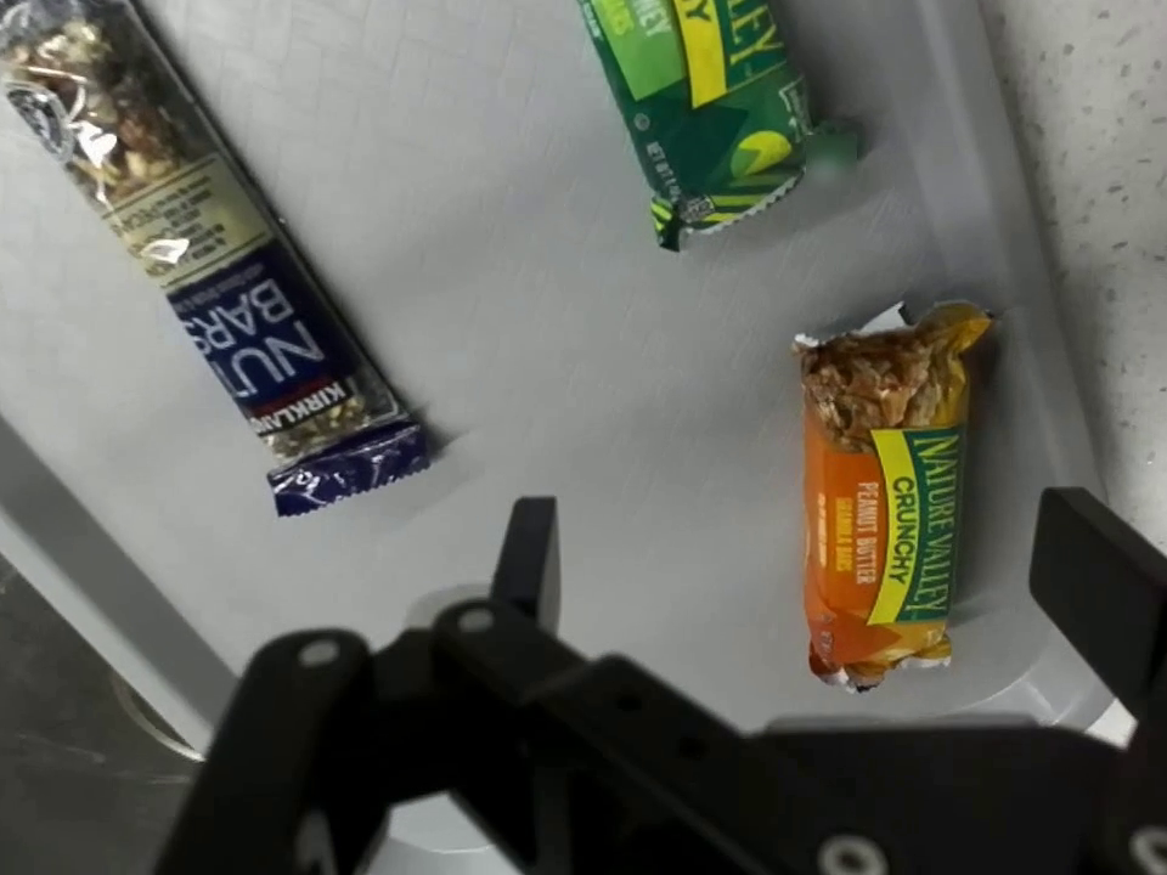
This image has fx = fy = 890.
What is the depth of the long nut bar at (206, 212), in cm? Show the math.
Actual span ≈ 3.5 cm
Edge pixels: (137, 261), (254, 179)
Span in the image = sqrt((254 - 137)^2 + (261 - 179)^2) = 143 px
Distance = focal length * actual span / span in the image = 890 * 3.5 / 143 = 21.8 cm
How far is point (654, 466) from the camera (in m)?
0.27
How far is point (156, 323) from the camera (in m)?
0.25
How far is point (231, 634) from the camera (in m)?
0.30
